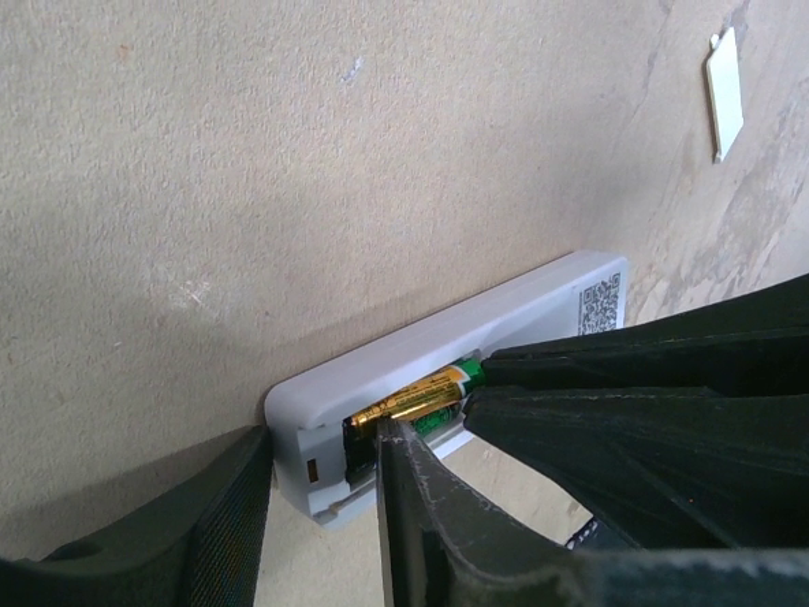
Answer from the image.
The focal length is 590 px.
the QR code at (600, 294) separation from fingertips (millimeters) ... 115
